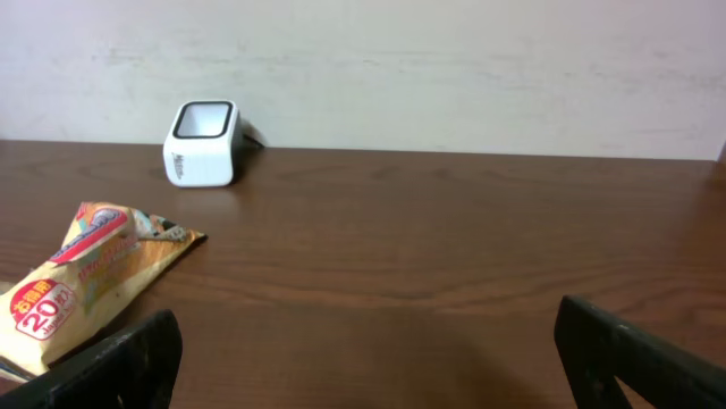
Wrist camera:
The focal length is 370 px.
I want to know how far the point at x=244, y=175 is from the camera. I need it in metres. Approximately 0.526 m.
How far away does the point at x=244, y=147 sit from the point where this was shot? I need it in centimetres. About 61.6 cm.
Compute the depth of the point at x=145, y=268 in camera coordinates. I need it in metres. Somewhere near 0.328 m.
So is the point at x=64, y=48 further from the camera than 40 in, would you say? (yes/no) no
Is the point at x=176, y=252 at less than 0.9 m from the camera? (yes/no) yes
